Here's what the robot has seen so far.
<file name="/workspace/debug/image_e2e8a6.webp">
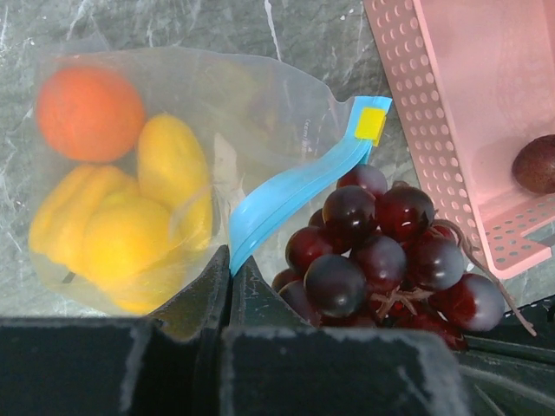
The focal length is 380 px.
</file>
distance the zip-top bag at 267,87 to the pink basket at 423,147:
15.8 cm
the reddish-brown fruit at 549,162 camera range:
38.8 cm
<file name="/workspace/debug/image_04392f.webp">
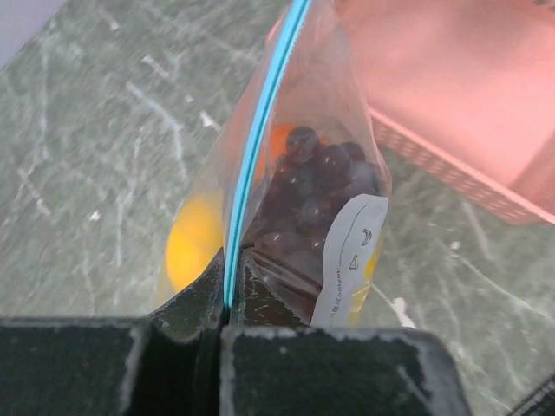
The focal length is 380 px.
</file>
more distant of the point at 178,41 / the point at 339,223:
the point at 178,41
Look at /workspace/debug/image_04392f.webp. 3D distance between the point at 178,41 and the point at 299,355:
49.6 cm
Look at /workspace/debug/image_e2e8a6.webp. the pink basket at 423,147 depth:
36.4 cm
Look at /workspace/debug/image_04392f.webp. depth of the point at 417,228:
38.2 cm
